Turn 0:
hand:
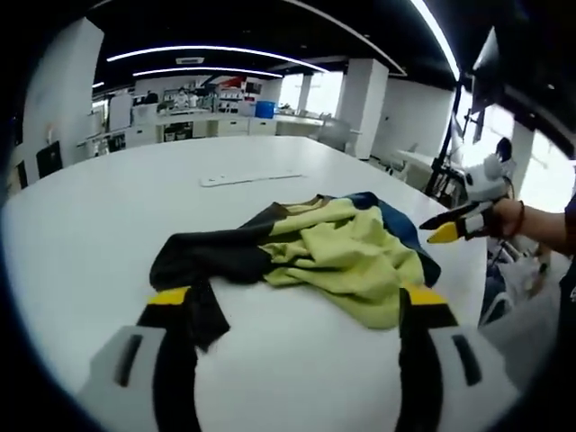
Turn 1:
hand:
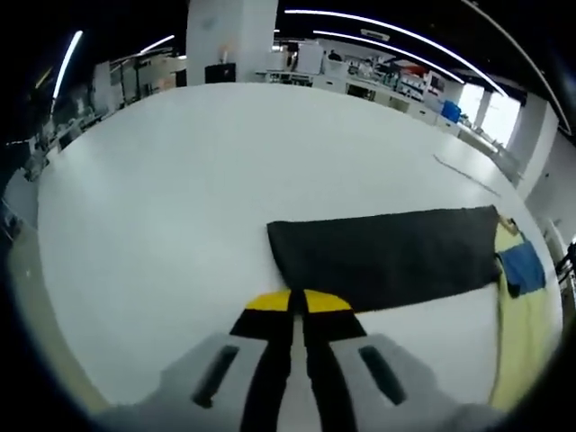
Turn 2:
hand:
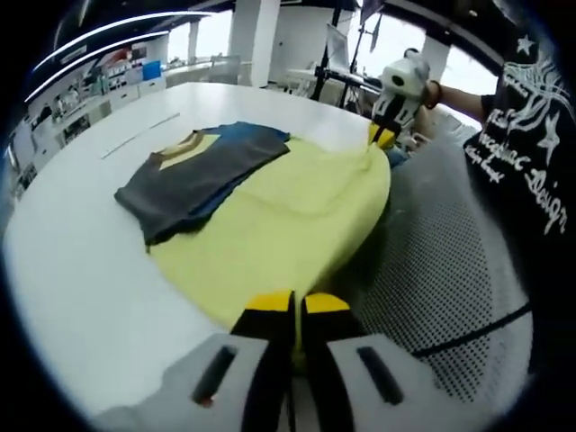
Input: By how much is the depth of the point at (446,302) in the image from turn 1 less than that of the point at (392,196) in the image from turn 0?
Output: 43.2 cm
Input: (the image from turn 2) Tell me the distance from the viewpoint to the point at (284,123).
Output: 46.8 cm
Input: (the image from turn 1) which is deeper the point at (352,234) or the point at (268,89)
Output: The point at (268,89)
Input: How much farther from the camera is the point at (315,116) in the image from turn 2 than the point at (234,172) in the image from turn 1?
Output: 31.2 cm
